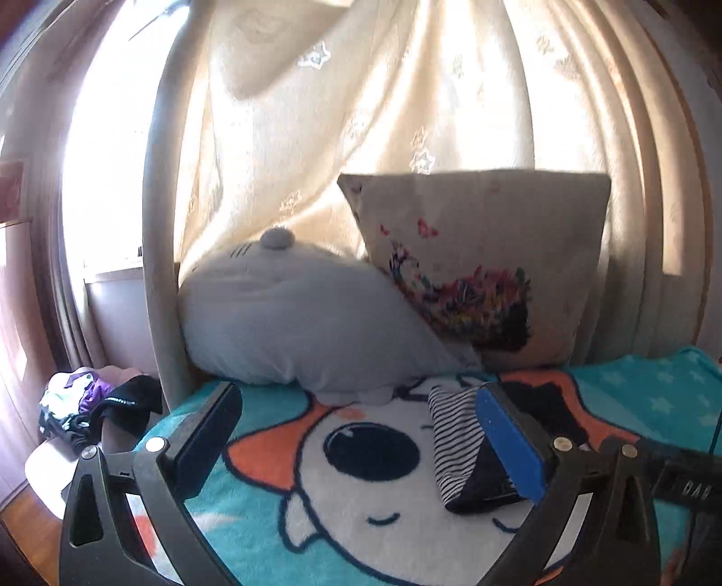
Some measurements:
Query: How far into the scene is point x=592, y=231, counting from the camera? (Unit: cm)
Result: 26.8
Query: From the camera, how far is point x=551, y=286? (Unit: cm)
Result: 30.1
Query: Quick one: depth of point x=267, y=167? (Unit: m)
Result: 0.363
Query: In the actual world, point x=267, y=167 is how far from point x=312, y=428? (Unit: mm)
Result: 362
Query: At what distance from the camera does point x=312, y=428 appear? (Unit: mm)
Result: 288
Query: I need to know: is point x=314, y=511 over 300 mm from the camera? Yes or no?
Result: No.
